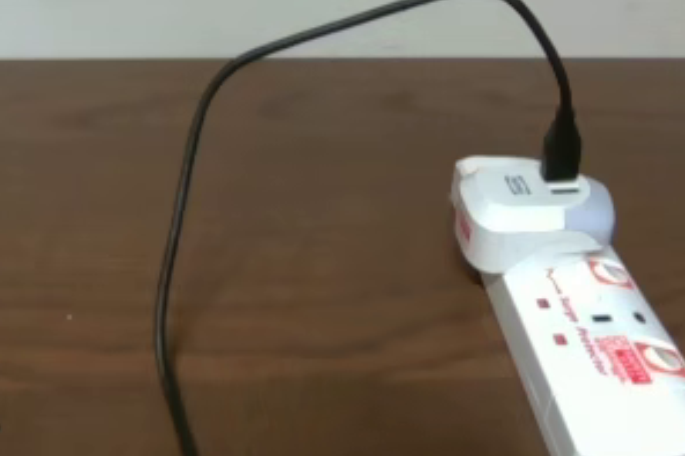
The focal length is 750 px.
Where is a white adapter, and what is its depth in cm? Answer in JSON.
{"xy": [616, 394], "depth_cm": 28.4}
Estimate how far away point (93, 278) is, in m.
0.376
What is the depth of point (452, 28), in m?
0.624
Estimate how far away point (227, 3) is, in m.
0.600
